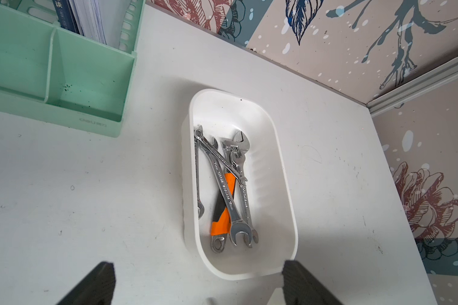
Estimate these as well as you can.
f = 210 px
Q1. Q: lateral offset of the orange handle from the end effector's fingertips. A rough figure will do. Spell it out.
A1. right by three centimetres

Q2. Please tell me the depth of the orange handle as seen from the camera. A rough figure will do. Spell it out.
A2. thirty-one centimetres

